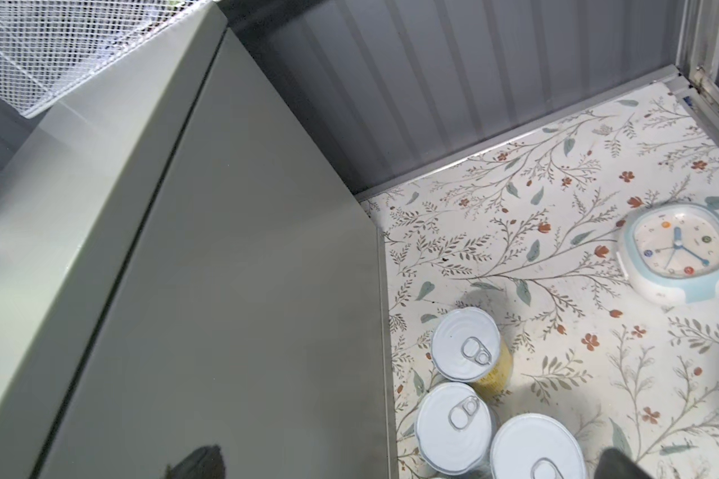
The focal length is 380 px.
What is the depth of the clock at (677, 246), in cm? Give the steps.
Real size ≈ 10.2 cm
Edge pixels: (668, 204), (690, 302)
Size in the image = √((690 - 668)² + (302 - 204)²) = 100 px
Depth = focal length × real size / size in the image = 380 × 10.2 / 100 = 38.8 cm
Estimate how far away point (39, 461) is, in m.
0.143
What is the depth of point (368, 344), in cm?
44.2
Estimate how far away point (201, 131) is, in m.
0.275
